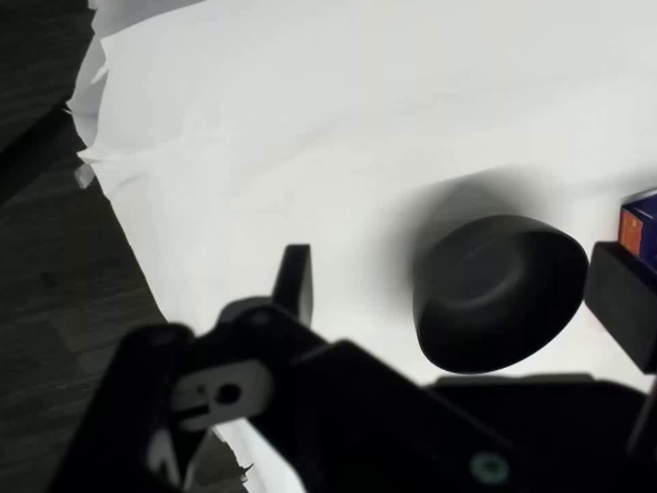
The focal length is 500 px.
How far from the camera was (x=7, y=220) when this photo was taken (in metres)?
1.20

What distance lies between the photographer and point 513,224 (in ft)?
1.41

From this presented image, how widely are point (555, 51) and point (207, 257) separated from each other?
32.4 cm

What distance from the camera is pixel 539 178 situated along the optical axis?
44.0cm

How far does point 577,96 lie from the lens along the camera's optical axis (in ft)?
1.34

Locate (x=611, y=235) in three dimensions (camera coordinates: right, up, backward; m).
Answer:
(0.284, 0.011, -0.481)

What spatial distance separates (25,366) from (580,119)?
4.814ft

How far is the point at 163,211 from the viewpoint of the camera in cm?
37.7

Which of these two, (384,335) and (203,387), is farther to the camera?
(384,335)

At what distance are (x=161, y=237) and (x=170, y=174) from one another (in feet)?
0.16

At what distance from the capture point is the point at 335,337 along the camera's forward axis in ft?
1.55

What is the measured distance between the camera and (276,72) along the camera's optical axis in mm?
359

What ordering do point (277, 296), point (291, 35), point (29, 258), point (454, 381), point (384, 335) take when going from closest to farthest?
point (454, 381)
point (277, 296)
point (291, 35)
point (384, 335)
point (29, 258)

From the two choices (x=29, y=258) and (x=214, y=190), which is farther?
(x=29, y=258)

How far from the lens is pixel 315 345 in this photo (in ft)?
0.32

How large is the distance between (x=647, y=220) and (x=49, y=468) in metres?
1.76

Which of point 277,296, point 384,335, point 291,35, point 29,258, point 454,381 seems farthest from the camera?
point 29,258

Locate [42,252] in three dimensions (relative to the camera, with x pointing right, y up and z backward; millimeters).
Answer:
(-666, -14, -1246)

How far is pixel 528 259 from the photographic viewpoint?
0.47 metres

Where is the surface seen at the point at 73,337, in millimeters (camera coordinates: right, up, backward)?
(-657, -236, -1371)

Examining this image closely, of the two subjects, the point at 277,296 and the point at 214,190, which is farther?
the point at 214,190

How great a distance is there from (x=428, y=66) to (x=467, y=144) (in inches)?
2.88

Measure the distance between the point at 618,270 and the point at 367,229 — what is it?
1.003ft
